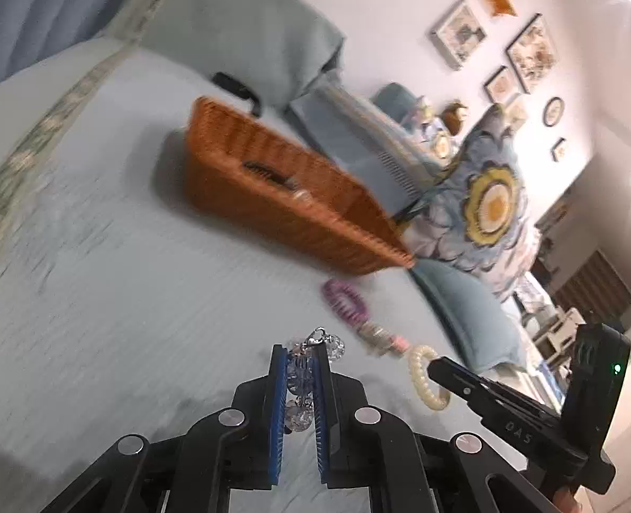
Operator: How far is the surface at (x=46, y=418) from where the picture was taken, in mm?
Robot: 93 mm
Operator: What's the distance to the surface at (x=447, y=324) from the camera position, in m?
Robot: 0.573 m
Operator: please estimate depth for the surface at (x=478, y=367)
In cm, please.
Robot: 49.7 cm
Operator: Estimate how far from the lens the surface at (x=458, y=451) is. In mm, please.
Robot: 60 mm
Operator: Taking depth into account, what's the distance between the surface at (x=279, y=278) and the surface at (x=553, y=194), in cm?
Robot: 374.8 cm
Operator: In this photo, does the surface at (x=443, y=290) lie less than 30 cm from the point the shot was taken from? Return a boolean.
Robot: false
